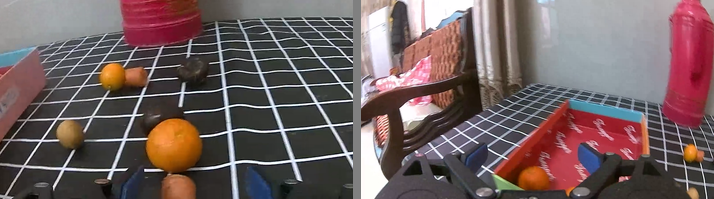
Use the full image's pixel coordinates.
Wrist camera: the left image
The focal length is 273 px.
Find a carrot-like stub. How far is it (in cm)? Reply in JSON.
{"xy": [179, 197], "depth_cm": 15.5}
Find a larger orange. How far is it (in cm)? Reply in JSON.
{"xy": [174, 145], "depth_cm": 18.2}
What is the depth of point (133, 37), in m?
0.456
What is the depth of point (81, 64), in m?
0.417
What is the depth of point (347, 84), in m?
0.282
